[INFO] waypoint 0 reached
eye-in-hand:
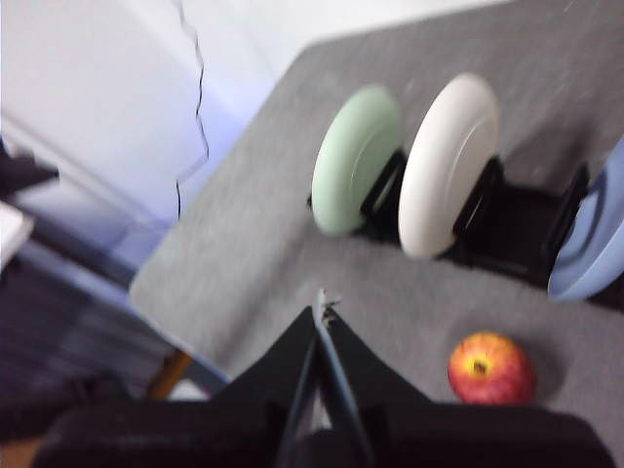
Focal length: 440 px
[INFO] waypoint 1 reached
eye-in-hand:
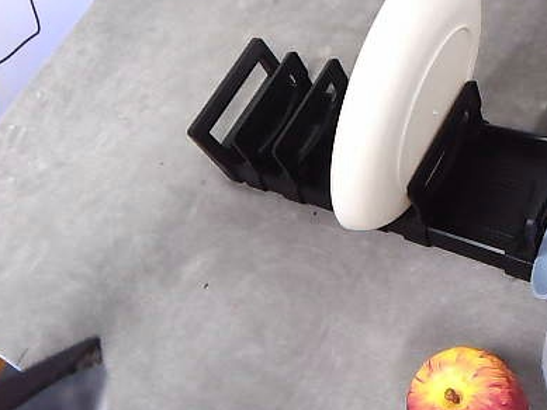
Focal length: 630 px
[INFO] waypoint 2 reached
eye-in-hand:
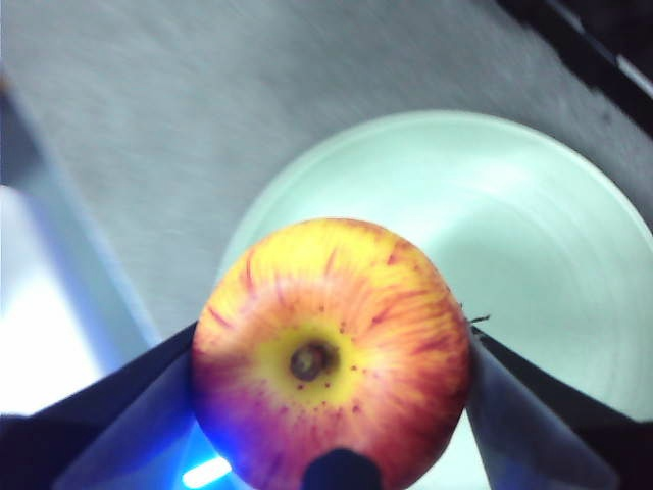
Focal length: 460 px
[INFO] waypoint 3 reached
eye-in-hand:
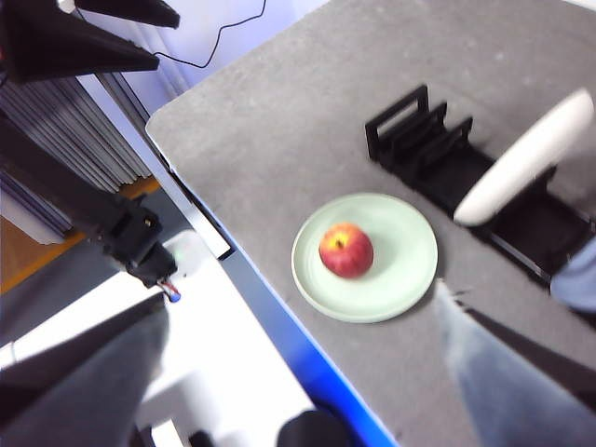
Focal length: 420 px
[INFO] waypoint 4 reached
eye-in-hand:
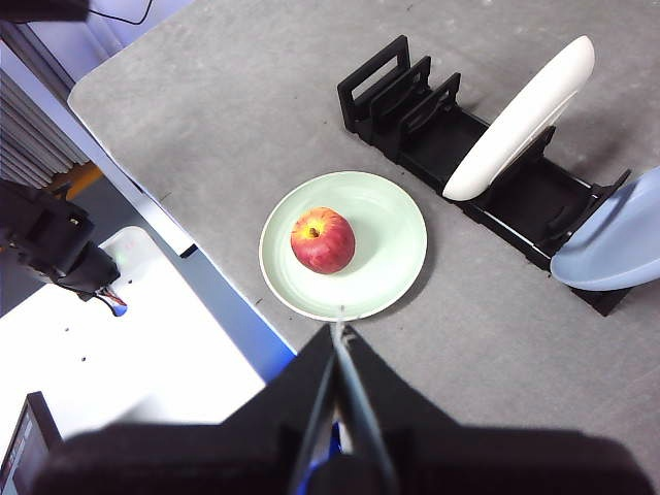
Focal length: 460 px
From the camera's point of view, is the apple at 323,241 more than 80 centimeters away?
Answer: No
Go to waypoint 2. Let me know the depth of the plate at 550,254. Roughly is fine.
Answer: It's 21 centimeters away.
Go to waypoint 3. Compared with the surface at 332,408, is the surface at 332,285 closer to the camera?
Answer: No
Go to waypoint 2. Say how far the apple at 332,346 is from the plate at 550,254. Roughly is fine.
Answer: Around 15 centimeters.
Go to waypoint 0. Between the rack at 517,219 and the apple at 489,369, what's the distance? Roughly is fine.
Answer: Roughly 20 centimeters.
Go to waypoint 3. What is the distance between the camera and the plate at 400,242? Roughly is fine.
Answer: Approximately 60 centimeters.
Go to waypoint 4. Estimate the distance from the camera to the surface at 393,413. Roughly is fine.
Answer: Approximately 8 centimeters.
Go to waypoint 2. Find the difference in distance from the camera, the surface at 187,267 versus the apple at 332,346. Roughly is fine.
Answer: by 16 centimeters
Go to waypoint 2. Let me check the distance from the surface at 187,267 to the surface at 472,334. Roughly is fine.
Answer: 19 centimeters
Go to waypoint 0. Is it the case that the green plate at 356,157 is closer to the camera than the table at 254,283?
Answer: Yes
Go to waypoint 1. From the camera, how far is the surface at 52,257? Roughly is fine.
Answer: Maybe 71 centimeters.
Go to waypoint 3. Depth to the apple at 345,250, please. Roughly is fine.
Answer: Roughly 54 centimeters from the viewpoint.
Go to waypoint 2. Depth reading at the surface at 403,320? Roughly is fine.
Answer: Depth: 10 centimeters.
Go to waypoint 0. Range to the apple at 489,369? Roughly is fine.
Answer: Its depth is about 38 centimeters.
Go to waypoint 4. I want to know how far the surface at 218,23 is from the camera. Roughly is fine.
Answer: About 81 centimeters.
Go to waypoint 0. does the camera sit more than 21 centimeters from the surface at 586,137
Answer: Yes
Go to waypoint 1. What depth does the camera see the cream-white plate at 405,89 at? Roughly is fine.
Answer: Its depth is about 37 centimeters.
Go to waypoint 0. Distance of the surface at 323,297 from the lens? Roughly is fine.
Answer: Its depth is about 62 centimeters.
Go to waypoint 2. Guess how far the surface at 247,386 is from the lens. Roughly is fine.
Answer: Roughly 10 centimeters.
